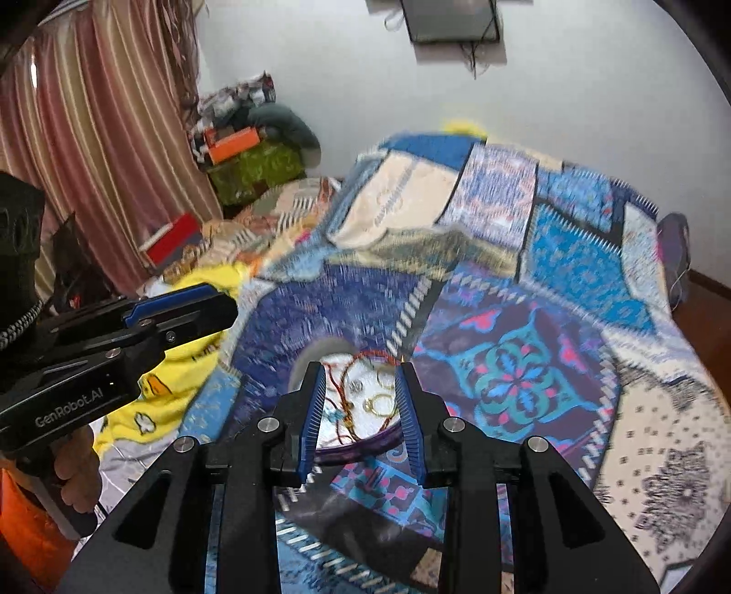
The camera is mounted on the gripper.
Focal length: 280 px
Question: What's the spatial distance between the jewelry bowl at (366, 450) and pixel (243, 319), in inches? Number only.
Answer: 10

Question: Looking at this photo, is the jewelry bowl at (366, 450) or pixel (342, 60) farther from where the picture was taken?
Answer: pixel (342, 60)

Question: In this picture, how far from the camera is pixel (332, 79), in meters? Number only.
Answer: 1.17

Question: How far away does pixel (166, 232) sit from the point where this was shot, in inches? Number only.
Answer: 38

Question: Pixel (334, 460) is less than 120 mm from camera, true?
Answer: No.

